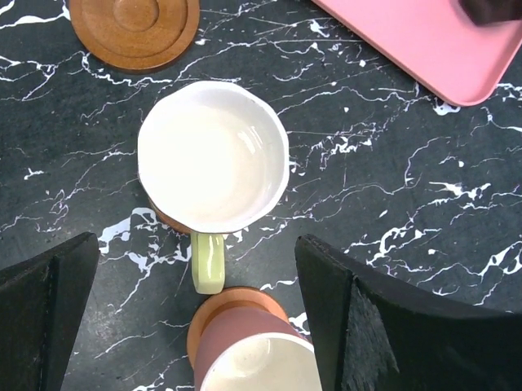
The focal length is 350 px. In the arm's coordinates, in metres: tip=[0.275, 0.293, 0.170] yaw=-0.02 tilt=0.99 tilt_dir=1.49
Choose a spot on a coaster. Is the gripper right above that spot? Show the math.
Coaster: pixel (137, 32)
Where the gripper would land: (188, 240)
Gap right in the image ≈ -0.042 m
Gap up in the image ≈ 0.175 m
Image right, in the arm's axes = (cos(yaw), sin(yaw)) = (cos(-0.02), sin(-0.02)) = (1.000, -0.020)
Image up, in the arm's axes = (-sin(yaw), cos(yaw)) = (0.020, 1.000)
Move = gap right × image right + gap up × image up = -0.042 × (1.000, -0.020) + 0.175 × (0.020, 1.000) = (-0.039, 0.176) m
Goal = tip + move = (0.275, 0.293) + (-0.039, 0.176) = (0.236, 0.469) m
Length of the move = √((-0.039)² + 0.176²) = 0.180 m
Lined up (within 0.02 m)? 0.180 ≥ 0.02, so no
